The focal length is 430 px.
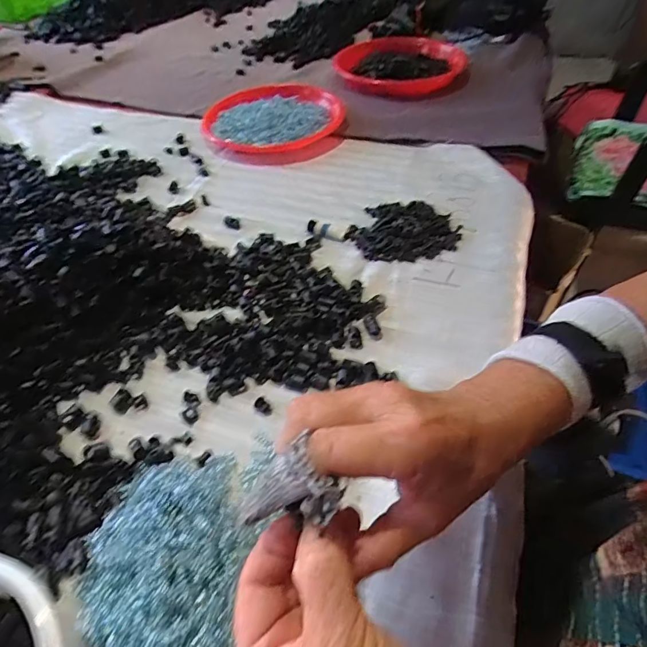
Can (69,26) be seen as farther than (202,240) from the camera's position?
Yes

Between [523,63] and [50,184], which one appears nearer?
[50,184]

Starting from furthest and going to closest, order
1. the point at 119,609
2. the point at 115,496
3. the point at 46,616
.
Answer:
the point at 115,496, the point at 119,609, the point at 46,616

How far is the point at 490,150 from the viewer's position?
0.551 metres

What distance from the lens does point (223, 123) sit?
2.192 feet

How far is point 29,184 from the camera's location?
593 millimetres

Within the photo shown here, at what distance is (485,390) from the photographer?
0.245m

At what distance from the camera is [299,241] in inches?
19.90

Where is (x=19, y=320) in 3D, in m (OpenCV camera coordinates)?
(-0.276, -0.002, 0.393)

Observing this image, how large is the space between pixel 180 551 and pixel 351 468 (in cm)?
16.8

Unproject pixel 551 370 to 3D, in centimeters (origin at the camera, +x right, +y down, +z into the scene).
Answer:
(13.1, 2.7, 24.7)

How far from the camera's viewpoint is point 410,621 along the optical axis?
262 mm

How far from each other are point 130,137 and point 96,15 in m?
0.547

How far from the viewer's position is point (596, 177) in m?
0.737

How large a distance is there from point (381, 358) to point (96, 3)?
1170 millimetres

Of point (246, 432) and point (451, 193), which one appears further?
point (451, 193)

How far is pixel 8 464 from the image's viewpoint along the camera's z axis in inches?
12.63

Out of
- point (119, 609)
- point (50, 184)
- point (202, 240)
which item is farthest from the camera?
point (50, 184)

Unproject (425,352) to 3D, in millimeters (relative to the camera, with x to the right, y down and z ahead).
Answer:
(93, 26, 395)

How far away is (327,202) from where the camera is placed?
55.6 cm

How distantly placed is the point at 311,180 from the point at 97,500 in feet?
1.474

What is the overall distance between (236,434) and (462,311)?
0.241 metres

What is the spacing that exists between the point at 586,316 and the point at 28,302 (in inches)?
18.00
